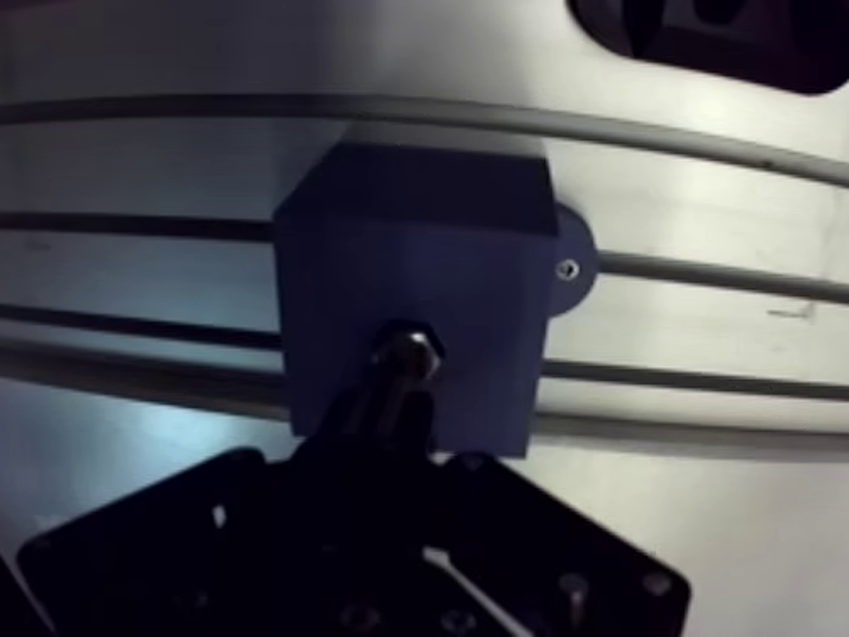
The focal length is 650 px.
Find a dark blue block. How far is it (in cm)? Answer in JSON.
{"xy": [414, 226], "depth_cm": 16.1}
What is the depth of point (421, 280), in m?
0.17
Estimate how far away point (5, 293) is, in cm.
24.7
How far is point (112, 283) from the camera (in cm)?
24.5
